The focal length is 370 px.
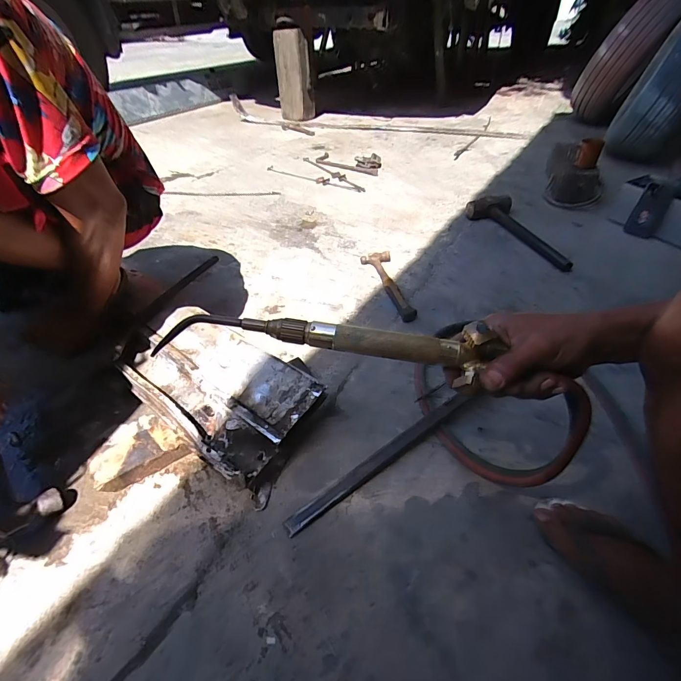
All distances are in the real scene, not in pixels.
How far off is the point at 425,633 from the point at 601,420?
47.9cm

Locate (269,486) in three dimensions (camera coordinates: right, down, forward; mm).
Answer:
(-116, 238, 603)

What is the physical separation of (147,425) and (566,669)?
729 millimetres

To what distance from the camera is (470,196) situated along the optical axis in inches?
60.95

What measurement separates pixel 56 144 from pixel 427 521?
2.422 feet

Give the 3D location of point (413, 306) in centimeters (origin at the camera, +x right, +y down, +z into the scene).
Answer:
(18.9, -8.8, 95.8)

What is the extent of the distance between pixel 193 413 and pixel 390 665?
469 mm

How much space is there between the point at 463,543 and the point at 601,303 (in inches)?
30.47

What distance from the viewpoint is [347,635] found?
0.465 metres

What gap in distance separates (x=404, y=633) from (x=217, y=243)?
1159 mm

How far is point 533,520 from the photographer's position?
0.548 meters

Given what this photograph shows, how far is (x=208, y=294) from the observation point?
3.305ft

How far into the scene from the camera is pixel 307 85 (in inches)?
92.58

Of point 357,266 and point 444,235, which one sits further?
point 444,235

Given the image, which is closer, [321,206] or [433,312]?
[433,312]

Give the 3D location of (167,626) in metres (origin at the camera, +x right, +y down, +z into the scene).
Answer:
(-0.222, 0.368, 0.476)

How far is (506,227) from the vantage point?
1.286 metres

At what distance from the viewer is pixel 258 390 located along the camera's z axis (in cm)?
64.3

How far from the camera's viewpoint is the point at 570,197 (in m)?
1.392

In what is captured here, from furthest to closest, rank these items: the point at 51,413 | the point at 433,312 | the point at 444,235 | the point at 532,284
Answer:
the point at 444,235 → the point at 532,284 → the point at 433,312 → the point at 51,413

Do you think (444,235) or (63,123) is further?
(444,235)

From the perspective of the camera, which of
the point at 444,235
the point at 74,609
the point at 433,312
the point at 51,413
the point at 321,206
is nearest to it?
the point at 74,609

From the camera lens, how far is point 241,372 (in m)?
0.674
